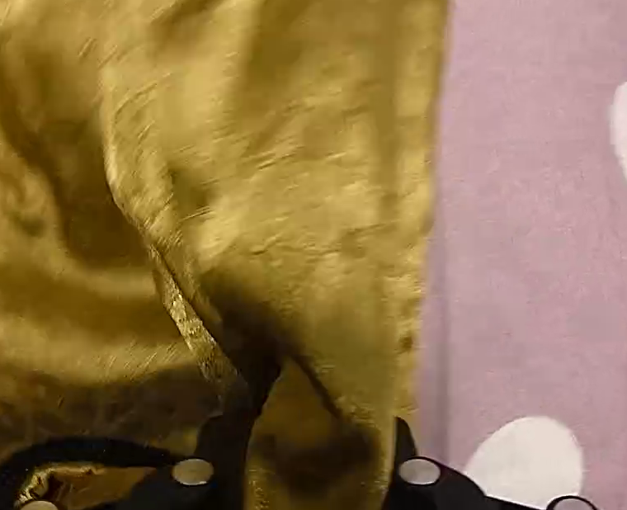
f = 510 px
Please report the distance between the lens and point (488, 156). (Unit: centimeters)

approx. 20.2 centimeters

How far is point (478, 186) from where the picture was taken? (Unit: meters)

approx. 0.201 meters

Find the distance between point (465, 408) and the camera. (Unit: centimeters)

approx. 20.2 centimeters

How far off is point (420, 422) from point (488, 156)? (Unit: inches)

approx. 4.5 inches

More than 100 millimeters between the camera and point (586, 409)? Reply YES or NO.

YES

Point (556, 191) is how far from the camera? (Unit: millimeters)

approx. 205 millimeters

